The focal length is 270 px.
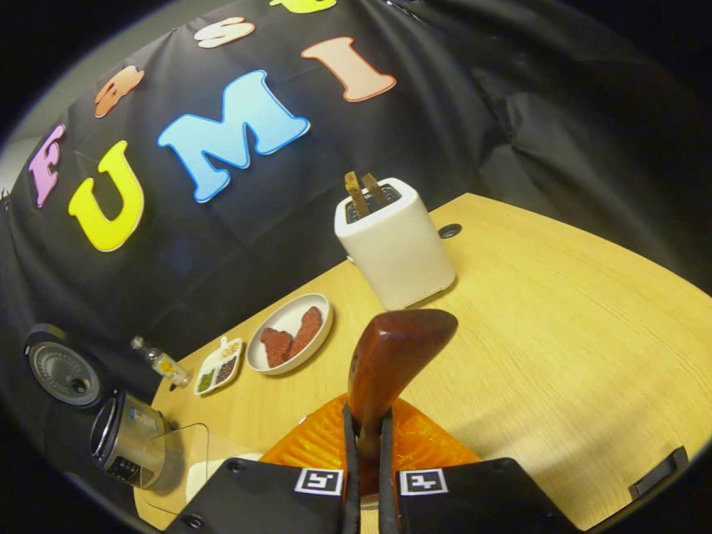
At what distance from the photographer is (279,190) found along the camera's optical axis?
638 millimetres

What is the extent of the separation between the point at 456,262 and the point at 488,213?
0.559ft

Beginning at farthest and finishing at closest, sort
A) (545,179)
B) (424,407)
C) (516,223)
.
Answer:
(545,179) > (516,223) > (424,407)

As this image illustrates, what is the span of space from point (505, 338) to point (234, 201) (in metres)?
0.67

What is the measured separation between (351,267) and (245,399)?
0.39 meters

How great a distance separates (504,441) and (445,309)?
21.1cm

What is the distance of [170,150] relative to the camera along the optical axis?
0.54 metres

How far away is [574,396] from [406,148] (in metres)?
0.69

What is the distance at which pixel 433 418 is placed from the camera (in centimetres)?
20.6

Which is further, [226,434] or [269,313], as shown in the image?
[269,313]

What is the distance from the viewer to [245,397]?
38.5cm

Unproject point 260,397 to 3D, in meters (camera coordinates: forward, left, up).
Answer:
(0.367, 0.158, -0.235)

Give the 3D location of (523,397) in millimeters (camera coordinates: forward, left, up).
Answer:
(172, -144, -126)

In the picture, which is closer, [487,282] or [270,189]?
[487,282]

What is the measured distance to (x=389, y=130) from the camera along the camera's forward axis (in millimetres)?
610

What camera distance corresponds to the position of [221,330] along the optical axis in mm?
747

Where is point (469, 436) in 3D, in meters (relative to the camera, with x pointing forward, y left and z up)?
(0.170, -0.095, -0.162)

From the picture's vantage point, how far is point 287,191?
2.109ft

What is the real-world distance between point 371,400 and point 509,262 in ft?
1.08

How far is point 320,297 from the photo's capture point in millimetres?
503

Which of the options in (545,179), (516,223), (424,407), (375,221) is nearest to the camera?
(424,407)

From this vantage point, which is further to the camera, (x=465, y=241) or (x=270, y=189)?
(x=270, y=189)

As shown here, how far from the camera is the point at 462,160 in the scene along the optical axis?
646 millimetres
